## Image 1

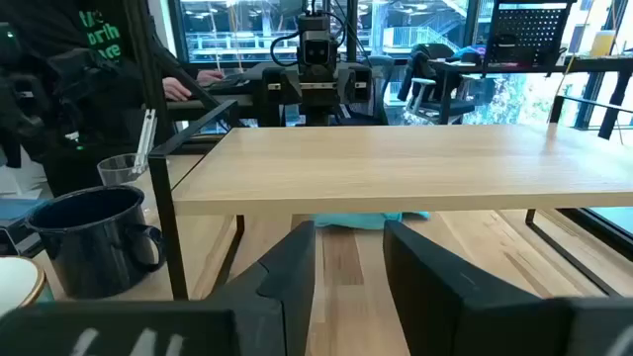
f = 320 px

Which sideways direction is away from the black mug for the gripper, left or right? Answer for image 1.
Right.

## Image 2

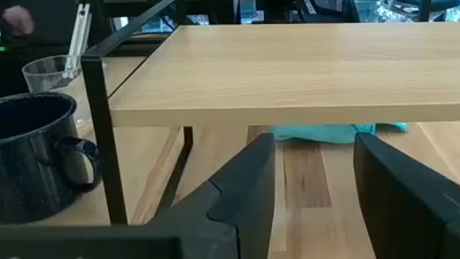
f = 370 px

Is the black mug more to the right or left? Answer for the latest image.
Left.

